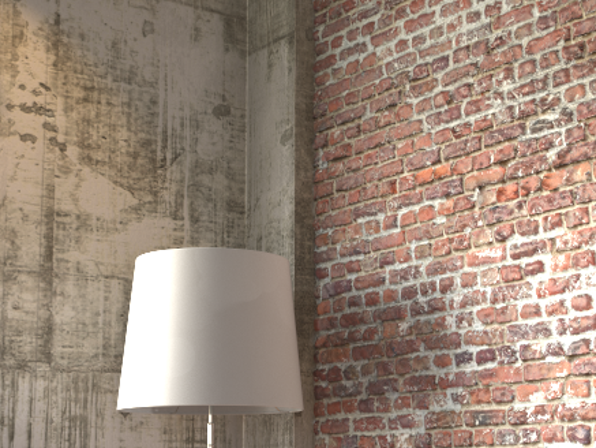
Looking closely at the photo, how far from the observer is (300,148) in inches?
207

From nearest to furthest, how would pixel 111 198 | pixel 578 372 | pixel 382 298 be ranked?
pixel 578 372
pixel 382 298
pixel 111 198

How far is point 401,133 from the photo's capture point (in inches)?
190

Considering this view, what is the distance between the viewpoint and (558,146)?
4.12m

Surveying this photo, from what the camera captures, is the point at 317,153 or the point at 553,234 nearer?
the point at 553,234

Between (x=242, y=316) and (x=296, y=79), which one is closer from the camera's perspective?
(x=242, y=316)

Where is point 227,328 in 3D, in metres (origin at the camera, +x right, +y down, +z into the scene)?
(-0.25, 0.37, 4.29)

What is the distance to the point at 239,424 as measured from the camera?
529cm

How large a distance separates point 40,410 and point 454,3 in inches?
88.7

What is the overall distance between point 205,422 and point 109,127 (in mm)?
1313

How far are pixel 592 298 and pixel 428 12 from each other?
145 centimetres

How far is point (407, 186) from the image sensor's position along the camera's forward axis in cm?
474

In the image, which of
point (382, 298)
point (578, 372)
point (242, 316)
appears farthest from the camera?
point (382, 298)

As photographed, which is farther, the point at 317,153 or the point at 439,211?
the point at 317,153

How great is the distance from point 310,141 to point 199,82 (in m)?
0.59

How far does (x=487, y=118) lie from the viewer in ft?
14.5

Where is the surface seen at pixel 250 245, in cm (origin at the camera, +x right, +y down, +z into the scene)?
(-21, 10, 543)

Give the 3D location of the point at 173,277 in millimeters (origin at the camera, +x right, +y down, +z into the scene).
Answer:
(-442, 194, 4364)

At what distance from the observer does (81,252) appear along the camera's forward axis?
499 centimetres

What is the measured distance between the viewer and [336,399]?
4972mm

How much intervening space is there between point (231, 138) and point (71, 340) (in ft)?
3.98

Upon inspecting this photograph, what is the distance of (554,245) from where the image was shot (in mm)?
4079

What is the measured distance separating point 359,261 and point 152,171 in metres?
1.00
